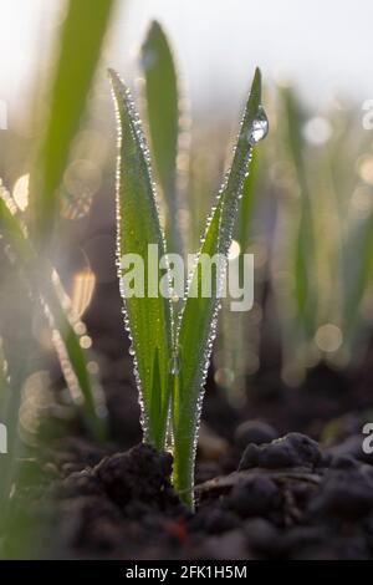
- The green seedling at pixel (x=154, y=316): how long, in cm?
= 6.7
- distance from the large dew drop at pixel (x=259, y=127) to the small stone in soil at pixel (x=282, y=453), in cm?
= 5.2
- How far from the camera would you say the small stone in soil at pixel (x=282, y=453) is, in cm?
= 20.1
